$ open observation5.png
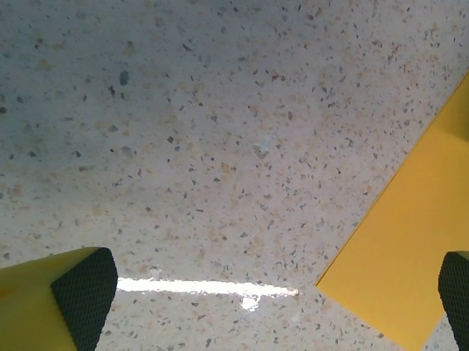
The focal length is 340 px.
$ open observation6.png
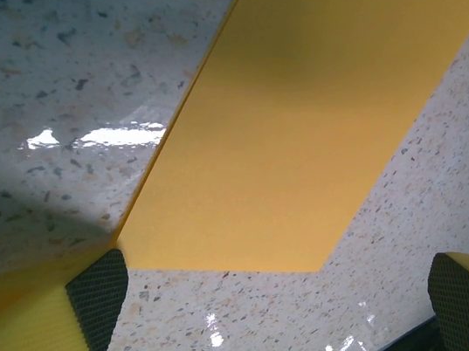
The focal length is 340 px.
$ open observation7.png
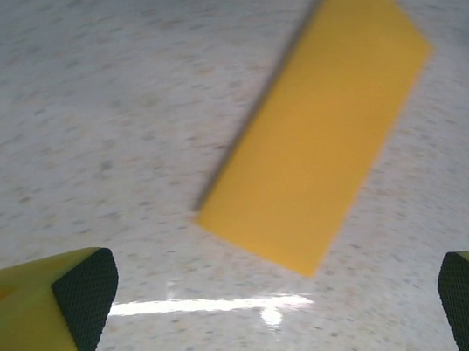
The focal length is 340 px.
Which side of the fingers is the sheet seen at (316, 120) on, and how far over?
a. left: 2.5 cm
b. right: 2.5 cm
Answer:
b. right: 2.5 cm
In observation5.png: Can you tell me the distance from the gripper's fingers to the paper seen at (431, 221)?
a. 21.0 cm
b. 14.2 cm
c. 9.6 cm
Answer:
b. 14.2 cm
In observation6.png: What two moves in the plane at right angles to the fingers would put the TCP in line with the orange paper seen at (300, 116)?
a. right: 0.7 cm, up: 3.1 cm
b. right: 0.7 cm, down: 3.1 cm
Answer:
a. right: 0.7 cm, up: 3.1 cm
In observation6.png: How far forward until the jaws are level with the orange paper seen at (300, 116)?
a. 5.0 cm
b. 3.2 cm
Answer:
b. 3.2 cm
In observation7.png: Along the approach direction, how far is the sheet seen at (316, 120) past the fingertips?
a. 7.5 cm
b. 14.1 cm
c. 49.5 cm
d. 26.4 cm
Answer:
b. 14.1 cm
